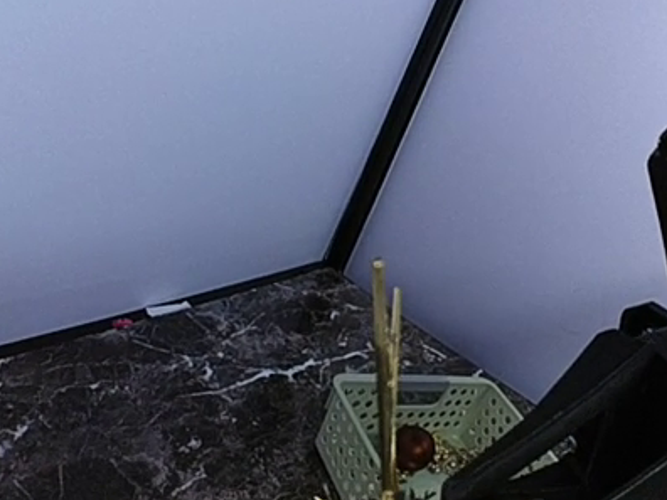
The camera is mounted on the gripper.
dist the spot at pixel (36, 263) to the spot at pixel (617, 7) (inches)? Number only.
31.4
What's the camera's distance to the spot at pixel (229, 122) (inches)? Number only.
25.0
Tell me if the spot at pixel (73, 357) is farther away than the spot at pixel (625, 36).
No.
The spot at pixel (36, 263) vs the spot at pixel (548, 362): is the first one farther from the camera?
No.
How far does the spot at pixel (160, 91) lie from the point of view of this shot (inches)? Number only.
21.1
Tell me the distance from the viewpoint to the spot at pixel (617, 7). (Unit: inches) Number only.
27.5
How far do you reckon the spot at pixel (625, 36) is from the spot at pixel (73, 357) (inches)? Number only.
31.5
